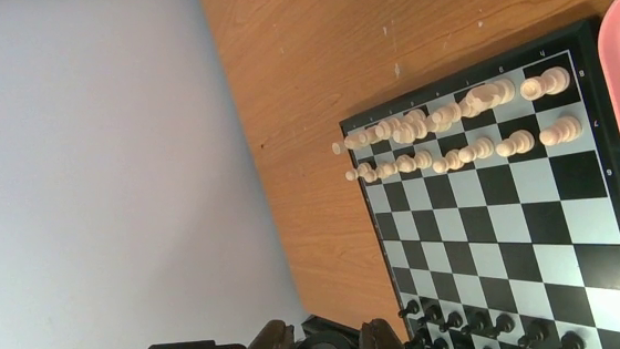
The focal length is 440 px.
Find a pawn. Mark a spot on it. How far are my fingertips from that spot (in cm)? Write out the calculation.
Where the fingertips would meet: at (330, 342), depth ≈ 9.5 cm
Pawn: at (520, 142), depth ≈ 30.0 cm
Forward = object depth − fingertip depth = 30.0 − 9.5 = 20.5 cm
Right of the fingertips ≈ 13.5 cm
Down from the fingertips ≈ -6.6 cm
Total distance = √(forward² + right² + down²) = √(20.5² + 13.5² + (-6.6)²) = 25.4 cm
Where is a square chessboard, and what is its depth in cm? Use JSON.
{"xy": [533, 238], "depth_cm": 32.7}
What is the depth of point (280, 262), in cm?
84.5
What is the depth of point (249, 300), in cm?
81.4
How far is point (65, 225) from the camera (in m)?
0.684
